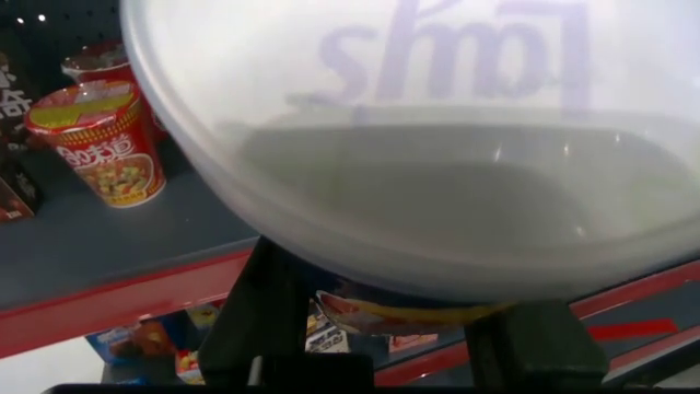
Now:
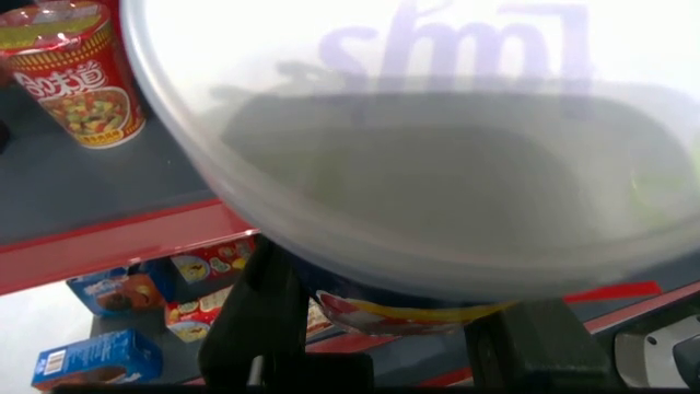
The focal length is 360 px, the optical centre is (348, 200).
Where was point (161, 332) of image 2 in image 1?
[170, 379]
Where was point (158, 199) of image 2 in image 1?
[177, 256]
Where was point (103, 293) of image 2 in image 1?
[115, 341]
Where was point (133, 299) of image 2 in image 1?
[145, 346]
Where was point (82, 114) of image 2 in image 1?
[112, 179]
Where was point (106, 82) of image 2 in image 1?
[134, 150]
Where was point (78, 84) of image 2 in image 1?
[110, 154]
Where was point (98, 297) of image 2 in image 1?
[111, 345]
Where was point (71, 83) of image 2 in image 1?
[105, 153]
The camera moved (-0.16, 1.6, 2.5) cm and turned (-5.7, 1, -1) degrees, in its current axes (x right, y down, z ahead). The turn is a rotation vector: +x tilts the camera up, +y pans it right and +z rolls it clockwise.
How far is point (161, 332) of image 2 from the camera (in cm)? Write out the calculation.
In image 1: (170, 379)
Lens distortion: small
Corrected for the turn = (170, 379) rotated by (5.7, -1, 1) degrees = (167, 335)
Disparity in x = 167 - 161 = 6 px, too small to triangulate
Estimated depth ~ 61.7 cm
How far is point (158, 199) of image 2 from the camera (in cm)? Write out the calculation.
In image 1: (177, 256)
Lens distortion: small
Corrected for the turn = (177, 256) rotated by (5.7, -1, 1) degrees = (170, 217)
Disparity in y = 217 - 199 = 18 px
Pixels from centre = 217 - 200 = 17 px
Depth = (focal length * move down - pixels from centre * move ahead) / disparity = (360 * 1.6 - 17 * 2.5) / 18 = (576 - 42.5) / 18 = 533.5 / 18 = 29.6 cm
